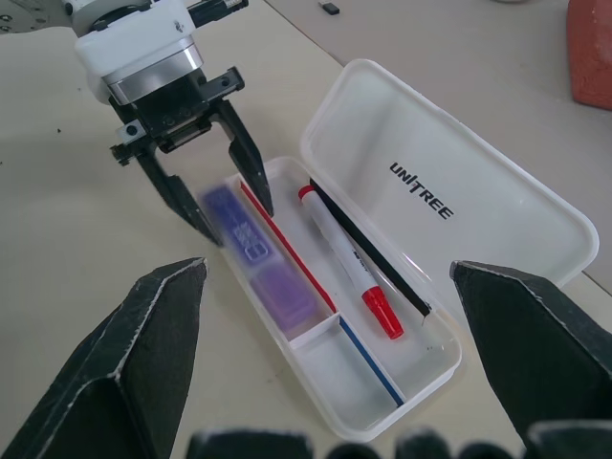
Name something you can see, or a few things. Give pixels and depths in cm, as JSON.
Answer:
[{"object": "pencil case", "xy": [421, 383], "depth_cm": 21.7}, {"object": "slim white red marker", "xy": [348, 262], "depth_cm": 25.3}, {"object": "chunky lavender highlighter", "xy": [258, 262], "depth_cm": 25.4}, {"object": "thin black stick", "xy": [382, 268], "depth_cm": 25.5}, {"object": "thin red-and-blue stick", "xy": [302, 266], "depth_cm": 25.2}]

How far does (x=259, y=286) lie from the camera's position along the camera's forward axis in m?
0.246

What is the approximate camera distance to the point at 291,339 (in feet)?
0.751

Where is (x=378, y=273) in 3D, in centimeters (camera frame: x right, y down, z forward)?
(5.2, 3.0, 25.8)

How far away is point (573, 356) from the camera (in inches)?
2.43

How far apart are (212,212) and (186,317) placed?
0.195m

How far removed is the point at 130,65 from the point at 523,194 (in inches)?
8.27

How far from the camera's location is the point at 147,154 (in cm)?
22.0

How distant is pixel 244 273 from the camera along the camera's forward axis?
25.4 centimetres

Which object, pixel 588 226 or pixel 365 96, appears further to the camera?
pixel 365 96

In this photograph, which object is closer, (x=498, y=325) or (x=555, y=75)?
(x=498, y=325)

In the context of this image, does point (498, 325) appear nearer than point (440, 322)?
Yes

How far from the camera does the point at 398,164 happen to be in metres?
0.253

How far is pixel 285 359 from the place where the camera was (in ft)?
0.742

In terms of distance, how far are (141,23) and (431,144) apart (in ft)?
0.569

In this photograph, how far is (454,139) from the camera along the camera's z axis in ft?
0.749

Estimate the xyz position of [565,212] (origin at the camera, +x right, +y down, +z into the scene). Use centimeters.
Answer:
(13.4, -0.8, 19.1)

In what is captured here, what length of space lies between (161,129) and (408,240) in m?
0.166
